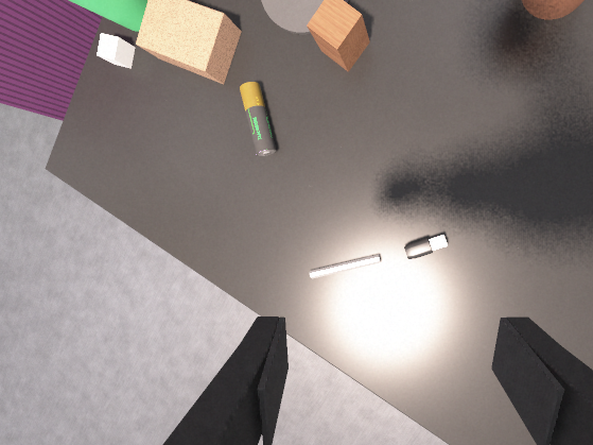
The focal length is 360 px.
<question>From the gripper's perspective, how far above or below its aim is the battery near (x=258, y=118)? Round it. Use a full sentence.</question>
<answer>Looking through the wrist camera, the vertical separation between the gripper's forward line and the battery near (x=258, y=118) is 8 centimetres up.</answer>
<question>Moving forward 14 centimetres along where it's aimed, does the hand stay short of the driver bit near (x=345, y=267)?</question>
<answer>yes</answer>
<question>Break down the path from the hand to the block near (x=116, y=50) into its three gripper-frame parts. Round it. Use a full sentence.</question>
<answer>Seen from the gripper's frame, the fingertips reach the block near (x=116, y=50) by moving 26 centimetres left, 15 centimetres up and 32 centimetres forward.</answer>
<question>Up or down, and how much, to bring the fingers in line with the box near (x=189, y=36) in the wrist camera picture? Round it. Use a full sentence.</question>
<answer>In the gripper's frame, the box near (x=189, y=36)'s up/down displacement from the approach line is 16 centimetres up.</answer>
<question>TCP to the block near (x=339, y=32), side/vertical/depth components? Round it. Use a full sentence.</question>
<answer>Using the gripper's own axes, the move from the fingertips to the block near (x=339, y=32) is 2 centimetres left, 15 centimetres up and 24 centimetres forward.</answer>
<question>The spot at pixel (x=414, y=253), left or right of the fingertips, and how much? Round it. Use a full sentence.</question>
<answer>I need to move sideways to line up with the spot at pixel (x=414, y=253), and the move is 5 centimetres right.</answer>
